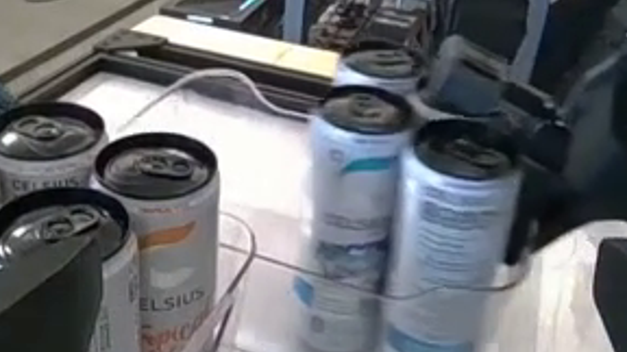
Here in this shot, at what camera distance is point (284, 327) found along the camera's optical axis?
463mm

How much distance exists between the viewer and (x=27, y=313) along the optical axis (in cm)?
8.3

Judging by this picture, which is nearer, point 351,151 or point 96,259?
point 96,259

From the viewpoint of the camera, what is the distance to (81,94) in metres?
0.711

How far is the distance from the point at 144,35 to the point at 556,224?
589 mm

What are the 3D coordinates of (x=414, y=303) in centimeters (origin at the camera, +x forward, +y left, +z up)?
(37.9, -5.3, -6.7)

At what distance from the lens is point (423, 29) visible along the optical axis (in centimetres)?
63.2

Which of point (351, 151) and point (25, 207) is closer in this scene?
point (25, 207)

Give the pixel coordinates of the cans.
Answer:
(40, 242)

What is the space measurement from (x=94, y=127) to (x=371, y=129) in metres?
0.137

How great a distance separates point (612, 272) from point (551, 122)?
0.261 meters

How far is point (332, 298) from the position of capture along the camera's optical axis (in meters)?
0.413

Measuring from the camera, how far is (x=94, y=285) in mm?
106

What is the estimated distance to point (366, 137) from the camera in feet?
1.167

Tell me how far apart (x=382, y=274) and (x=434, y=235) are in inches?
2.41

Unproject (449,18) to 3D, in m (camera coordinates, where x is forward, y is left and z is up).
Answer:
(0.578, -0.111, 0.130)

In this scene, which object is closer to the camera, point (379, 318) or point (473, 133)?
point (473, 133)

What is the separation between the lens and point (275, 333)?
0.458 meters
